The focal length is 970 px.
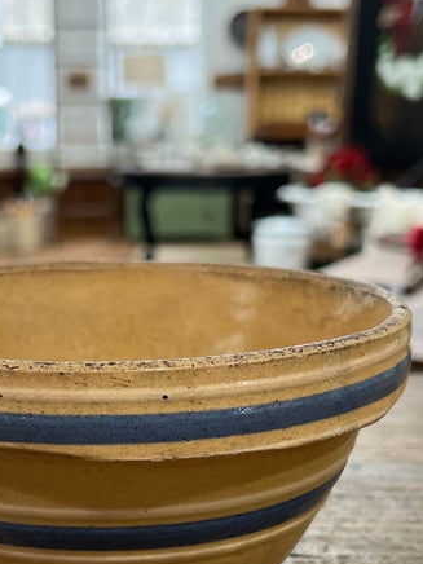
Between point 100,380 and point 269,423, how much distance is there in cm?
7

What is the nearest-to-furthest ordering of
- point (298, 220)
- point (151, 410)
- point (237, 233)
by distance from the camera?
point (151, 410)
point (298, 220)
point (237, 233)

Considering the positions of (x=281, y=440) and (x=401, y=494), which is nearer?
(x=281, y=440)

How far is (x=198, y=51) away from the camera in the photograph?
9.12m

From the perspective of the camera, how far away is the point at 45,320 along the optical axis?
0.69m

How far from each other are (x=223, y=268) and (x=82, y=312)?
0.35 ft

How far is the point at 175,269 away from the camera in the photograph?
71 cm

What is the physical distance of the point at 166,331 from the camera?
2.31ft

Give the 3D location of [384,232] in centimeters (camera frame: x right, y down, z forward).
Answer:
(65, -18, 379)

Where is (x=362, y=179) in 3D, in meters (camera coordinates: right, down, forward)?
(0.74, -0.50, 4.94)

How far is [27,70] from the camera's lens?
9.00 metres

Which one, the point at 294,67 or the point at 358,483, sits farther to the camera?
the point at 294,67

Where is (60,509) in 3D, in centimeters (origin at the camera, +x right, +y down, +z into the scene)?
(-6, 9, 39)

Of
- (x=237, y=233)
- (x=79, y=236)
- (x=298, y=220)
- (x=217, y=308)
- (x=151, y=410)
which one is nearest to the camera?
(x=151, y=410)

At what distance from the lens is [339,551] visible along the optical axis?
0.62 meters

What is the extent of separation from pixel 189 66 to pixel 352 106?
10.5 ft

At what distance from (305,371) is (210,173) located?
5961 mm

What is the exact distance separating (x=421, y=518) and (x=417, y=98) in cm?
531

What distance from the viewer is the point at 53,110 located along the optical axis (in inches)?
358

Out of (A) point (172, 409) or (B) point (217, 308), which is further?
(B) point (217, 308)

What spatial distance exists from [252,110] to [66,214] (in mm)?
1841

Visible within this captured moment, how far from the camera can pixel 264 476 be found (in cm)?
41

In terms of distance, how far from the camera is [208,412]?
1.22 feet
